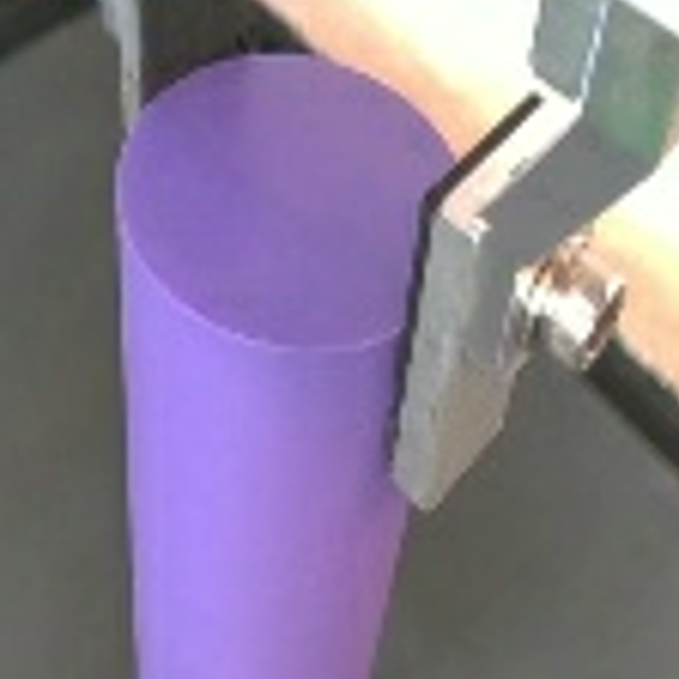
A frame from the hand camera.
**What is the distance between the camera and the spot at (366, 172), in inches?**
5.9 inches

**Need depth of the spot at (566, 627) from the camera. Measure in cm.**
31.1 centimeters

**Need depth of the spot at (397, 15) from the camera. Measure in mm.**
449 millimeters

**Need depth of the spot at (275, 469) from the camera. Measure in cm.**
13.7 centimeters

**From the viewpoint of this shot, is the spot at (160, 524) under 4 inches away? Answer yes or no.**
no

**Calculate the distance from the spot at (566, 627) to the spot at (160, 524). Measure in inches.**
7.6 inches

